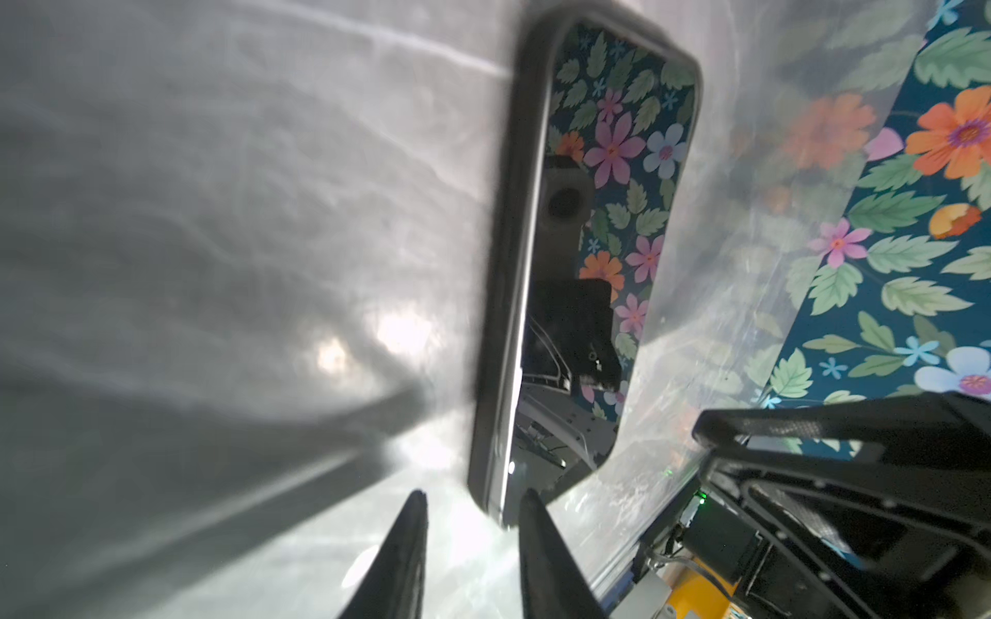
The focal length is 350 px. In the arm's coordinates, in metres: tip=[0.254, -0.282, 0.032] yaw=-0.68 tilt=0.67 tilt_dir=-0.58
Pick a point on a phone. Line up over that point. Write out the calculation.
Phone: at (607, 88)
Going straight down, the gripper lands at: (472, 512)
Gap right in the picture: about 0.058 m
Gap up in the picture: about 0.100 m
Picture right, in the arm's axes = (cos(yaw), sin(yaw)) = (cos(-0.68), sin(-0.68)) = (0.778, -0.629)
Picture up, in the arm's axes = (-sin(yaw), cos(yaw)) = (0.629, 0.778)
Move = gap right * picture right + gap up * picture up = 0.058 * (0.778, -0.629) + 0.100 * (0.629, 0.778) = (0.108, 0.041) m
Target = tip + move = (0.254, -0.282) + (0.108, 0.041) = (0.362, -0.241) m
Distance to move = sqrt(0.108^2 + 0.041^2) = 0.116 m
Lined up already (within 0.02 m)? 0.116 >= 0.02, so no
